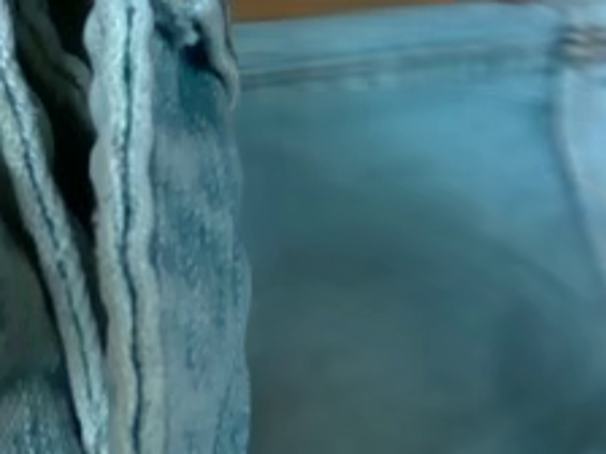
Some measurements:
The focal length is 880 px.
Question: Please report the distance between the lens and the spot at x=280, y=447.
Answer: Close to 0.306 m.

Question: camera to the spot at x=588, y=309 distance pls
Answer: Somewhere near 0.364 m.

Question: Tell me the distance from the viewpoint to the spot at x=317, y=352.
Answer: Its depth is about 0.317 m.

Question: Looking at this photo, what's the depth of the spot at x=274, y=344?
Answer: Approximately 0.310 m.

